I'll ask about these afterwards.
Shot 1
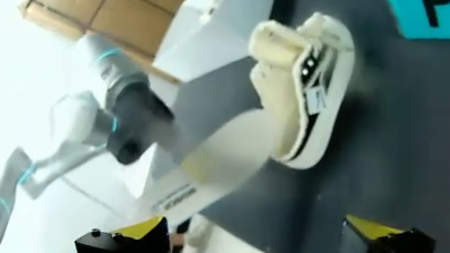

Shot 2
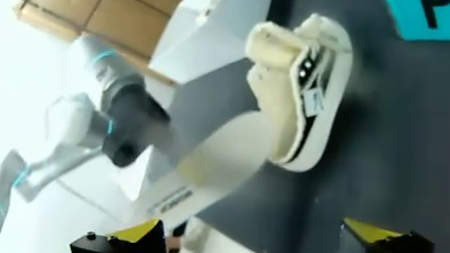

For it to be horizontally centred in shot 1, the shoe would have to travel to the left.
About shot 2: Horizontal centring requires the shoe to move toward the left.
